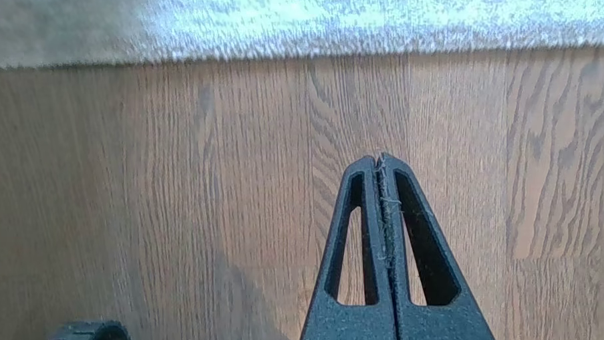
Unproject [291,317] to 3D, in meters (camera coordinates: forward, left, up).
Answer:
(0.571, 0.014, -0.198)

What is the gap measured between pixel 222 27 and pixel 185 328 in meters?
0.400

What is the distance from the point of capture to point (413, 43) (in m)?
0.525

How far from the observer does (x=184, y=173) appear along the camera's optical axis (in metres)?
0.579

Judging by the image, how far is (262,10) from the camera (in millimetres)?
544

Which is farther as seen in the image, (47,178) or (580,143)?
(47,178)

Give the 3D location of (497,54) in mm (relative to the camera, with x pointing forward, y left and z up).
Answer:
(521, -244, 144)

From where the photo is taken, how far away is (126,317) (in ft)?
1.974

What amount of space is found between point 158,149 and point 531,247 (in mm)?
502

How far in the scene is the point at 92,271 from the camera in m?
0.603

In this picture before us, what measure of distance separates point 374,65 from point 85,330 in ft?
1.549

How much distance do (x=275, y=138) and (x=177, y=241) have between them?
0.191m

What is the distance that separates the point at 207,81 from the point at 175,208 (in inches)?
6.71

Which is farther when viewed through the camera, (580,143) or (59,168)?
(59,168)

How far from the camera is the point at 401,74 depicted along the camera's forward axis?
0.536 m

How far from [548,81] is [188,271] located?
527mm

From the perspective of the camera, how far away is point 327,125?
1.812 ft

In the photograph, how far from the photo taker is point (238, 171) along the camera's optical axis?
57.0cm

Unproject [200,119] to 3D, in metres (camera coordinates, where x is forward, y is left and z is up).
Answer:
(0.572, 0.130, 0.064)

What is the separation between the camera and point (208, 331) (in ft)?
1.930
